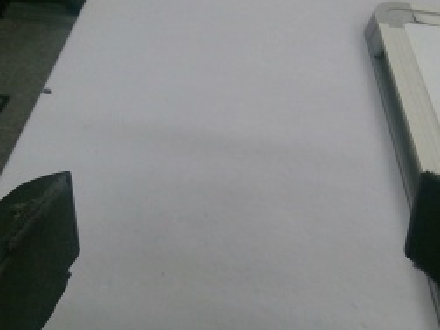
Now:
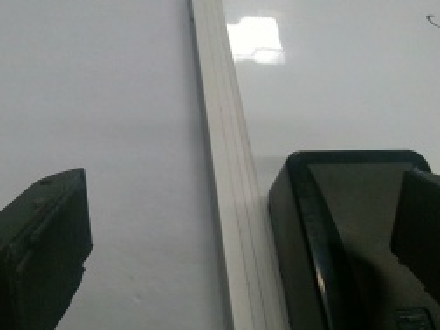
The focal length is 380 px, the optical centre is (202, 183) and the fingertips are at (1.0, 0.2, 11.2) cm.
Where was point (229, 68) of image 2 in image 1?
[431, 113]
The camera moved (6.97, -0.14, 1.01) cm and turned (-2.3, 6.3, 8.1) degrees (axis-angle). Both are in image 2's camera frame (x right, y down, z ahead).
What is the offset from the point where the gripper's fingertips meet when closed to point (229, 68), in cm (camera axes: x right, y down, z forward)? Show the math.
Same point in image 1: (431, 113)
Lens distortion: small
Without the rotation = (431, 113) rotated by (2.3, -6.3, -8.1) degrees = (367, 74)
Parallax in x = 367 - 229 = 138 px
Pixels from centre = 367 - 202 = 165 px
Depth = (focal length * move right - pixels from centre * move ahead) / parallax = (380 * 6.97 - 165 * 1.01) / 138 = (2648.6 - 166.65) / 138 = 2481.95 / 138 = 18.0 cm
Right of the camera = (x - centre x) * depth / focal length = (229 - 202) * 18.0 / 380 = 1.3 cm
Down from the camera = (y - centre y) * depth / focal length = (68 - 183) * 18.0 / 380 = -5.4 cm
From the fingertips = (right, down, depth) - fingertips = (1.3, -5.4, 18.0) - (1.0, 0.2, 11.2) = (0.3, -5.6, 6.8) cm
Would closing now pinch that exact spot? no
